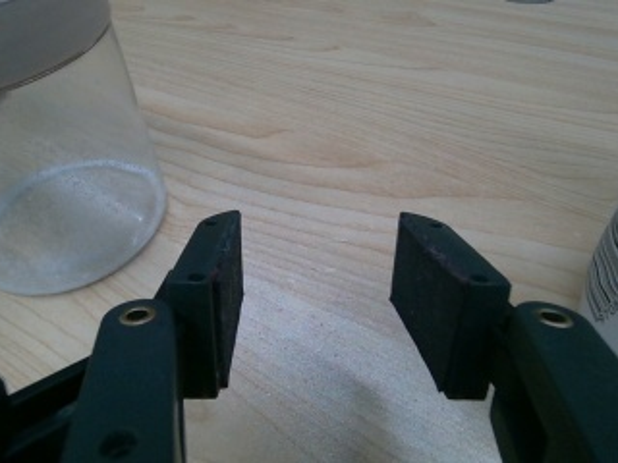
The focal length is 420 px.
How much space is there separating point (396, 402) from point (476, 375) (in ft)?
0.16

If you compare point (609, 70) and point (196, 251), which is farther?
point (609, 70)

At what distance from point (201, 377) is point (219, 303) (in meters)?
0.01

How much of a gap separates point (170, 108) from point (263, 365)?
0.16 m

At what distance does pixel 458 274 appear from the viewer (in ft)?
0.25

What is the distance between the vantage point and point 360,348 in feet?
0.43

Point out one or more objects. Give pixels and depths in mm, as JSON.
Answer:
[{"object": "jar", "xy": [22, 145], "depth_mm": 102}]

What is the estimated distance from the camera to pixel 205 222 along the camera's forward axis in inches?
3.74

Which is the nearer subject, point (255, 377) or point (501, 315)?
point (501, 315)

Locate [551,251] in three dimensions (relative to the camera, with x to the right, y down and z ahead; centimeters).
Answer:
(8.8, 0.7, 15.8)

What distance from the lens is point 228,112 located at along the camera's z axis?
0.721 ft

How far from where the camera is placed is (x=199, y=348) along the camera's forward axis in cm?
7.3

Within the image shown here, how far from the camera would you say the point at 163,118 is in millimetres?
216

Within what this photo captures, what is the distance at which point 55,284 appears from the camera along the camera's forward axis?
0.14m

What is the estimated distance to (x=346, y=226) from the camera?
0.544ft

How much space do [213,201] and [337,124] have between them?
78mm

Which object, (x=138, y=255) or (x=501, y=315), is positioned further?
(x=138, y=255)

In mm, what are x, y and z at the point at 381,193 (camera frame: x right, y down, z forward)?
(30, -16, 178)
